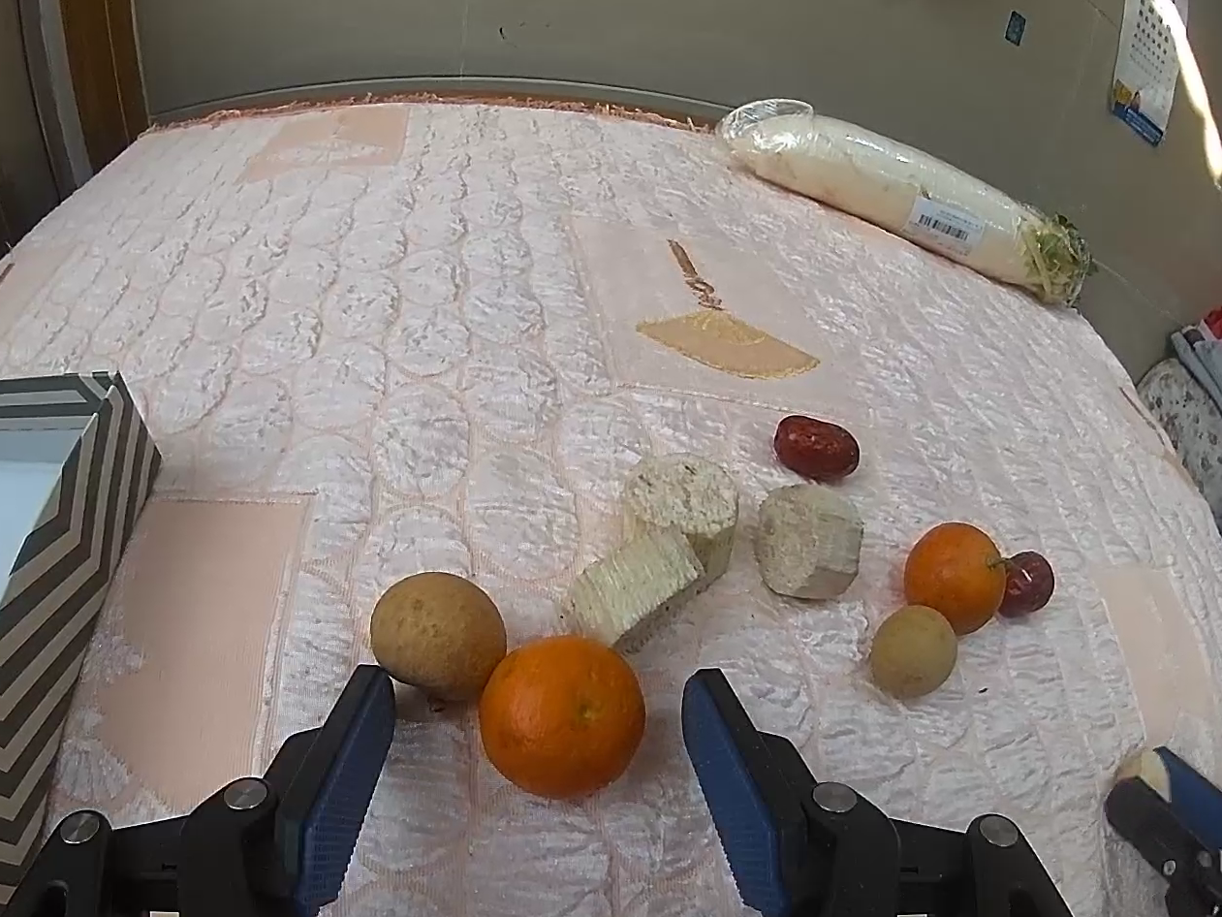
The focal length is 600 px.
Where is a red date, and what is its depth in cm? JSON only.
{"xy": [821, 449], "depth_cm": 17.1}
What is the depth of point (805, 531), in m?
0.14
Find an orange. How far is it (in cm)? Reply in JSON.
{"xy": [562, 708], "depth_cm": 10.2}
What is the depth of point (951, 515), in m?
0.18
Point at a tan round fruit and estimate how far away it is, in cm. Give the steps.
Pixel: (438, 633)
Endpoints: (415, 685), (463, 579)
Span in pixels = √((463 - 415)² + (685 - 579)²) = 116 px
Real span ≈ 2.3 cm
Depth = focal length × real span / span in pixels = 600 × 2.3 / 116 = 11.9 cm
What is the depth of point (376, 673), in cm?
11.2
